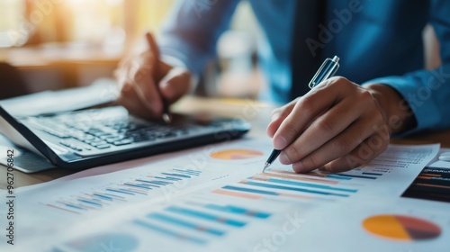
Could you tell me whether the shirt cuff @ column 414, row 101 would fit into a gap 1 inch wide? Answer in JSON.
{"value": false}
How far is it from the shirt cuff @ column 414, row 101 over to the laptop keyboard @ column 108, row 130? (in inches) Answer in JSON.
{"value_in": 14.2}
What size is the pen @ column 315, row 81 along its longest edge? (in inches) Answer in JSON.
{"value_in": 5.3}
